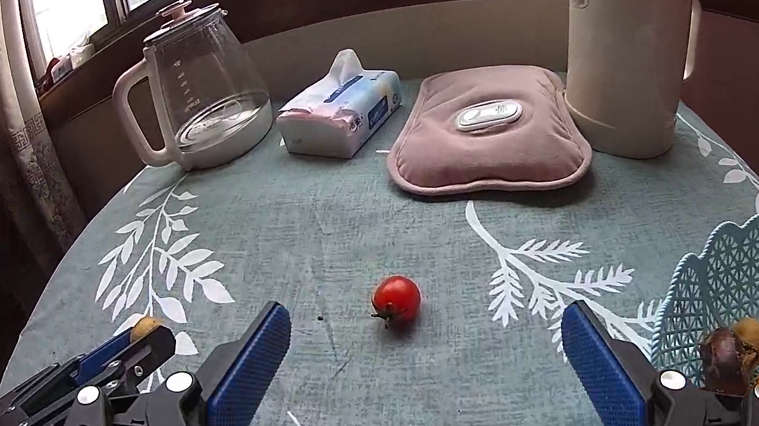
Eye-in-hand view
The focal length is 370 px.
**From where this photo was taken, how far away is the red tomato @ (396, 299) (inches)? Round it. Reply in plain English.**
In this image, the depth of the red tomato @ (396, 299) is roughly 8 inches.

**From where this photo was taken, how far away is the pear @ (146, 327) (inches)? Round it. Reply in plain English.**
In this image, the depth of the pear @ (146, 327) is roughly 6 inches.

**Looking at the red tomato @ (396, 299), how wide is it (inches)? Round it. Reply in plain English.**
The red tomato @ (396, 299) is roughly 1 inch across.

